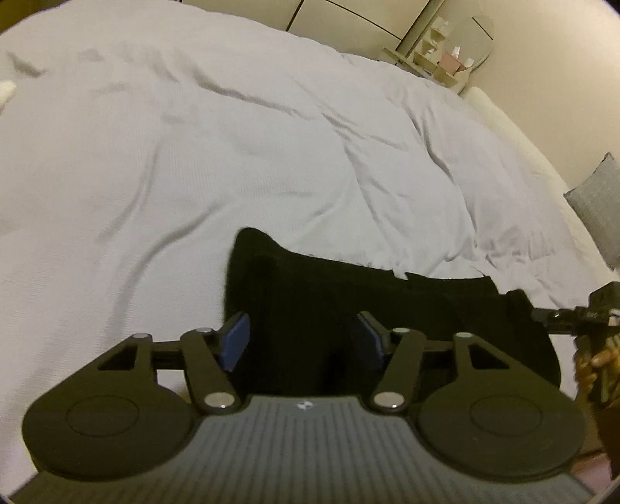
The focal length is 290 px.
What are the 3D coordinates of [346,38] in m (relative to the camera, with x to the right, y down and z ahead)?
(0.293, -1.531, 1.690)

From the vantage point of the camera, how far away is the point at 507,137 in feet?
3.74

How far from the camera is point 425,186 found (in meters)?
0.54

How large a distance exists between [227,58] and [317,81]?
241mm

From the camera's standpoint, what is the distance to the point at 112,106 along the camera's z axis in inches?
9.98

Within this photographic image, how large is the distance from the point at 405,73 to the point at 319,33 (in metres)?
1.04

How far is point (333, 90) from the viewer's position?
2.070 ft

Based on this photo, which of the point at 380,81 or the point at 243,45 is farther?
the point at 380,81

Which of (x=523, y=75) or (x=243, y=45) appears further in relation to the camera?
(x=523, y=75)

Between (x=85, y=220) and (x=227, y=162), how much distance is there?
172 millimetres

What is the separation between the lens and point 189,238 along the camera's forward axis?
223mm

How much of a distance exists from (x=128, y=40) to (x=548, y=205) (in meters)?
1.38

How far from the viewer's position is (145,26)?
0.39m

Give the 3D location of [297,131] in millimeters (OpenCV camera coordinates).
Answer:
(-13, -184, 432)

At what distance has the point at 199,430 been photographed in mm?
49

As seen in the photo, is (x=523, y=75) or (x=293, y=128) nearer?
(x=293, y=128)

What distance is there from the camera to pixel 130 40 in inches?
12.34

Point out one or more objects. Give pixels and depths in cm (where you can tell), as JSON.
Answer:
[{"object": "black garment", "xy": [388, 310]}, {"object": "white duvet", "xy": [233, 155], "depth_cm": 32.1}]
